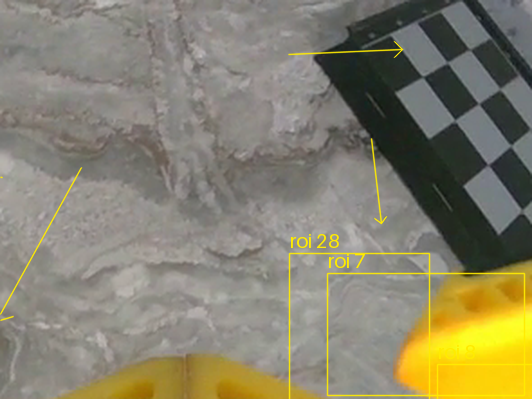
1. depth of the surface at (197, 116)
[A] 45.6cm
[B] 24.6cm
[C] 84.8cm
A
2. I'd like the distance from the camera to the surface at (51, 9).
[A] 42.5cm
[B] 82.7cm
A
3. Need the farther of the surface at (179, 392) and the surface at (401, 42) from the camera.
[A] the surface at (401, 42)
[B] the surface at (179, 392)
A
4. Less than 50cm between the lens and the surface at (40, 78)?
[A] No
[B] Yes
B
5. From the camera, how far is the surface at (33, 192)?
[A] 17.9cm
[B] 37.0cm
B
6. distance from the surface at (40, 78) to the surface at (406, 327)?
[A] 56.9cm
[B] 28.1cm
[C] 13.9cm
B
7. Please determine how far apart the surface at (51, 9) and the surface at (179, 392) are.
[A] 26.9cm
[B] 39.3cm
B
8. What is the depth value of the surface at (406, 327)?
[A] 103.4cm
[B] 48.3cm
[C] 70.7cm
B
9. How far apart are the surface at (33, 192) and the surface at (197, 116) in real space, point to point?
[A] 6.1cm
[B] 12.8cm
B
